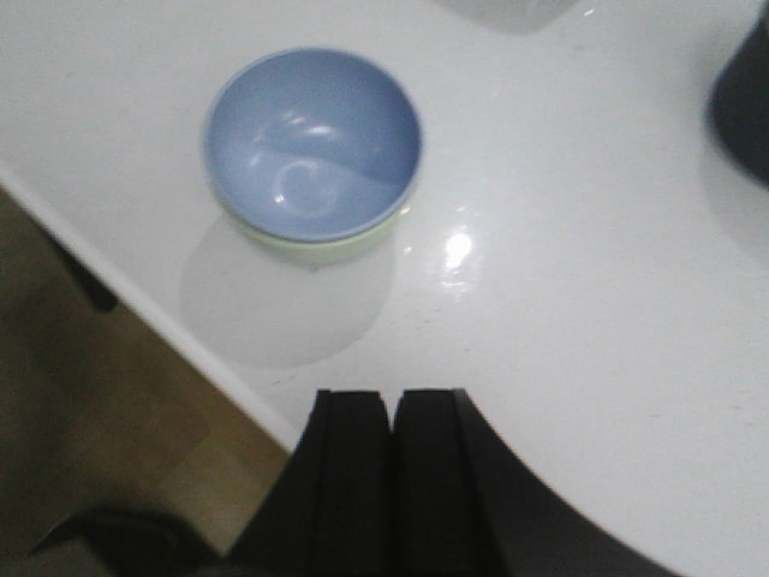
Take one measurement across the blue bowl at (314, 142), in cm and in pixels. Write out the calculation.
Actual span: about 13.3 cm
Edge pixels: (204, 146), (421, 146)
Apparent span = 421 - 204 = 217 px
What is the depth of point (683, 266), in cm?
41.5
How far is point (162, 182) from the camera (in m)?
0.435
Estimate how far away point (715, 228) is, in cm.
43.1
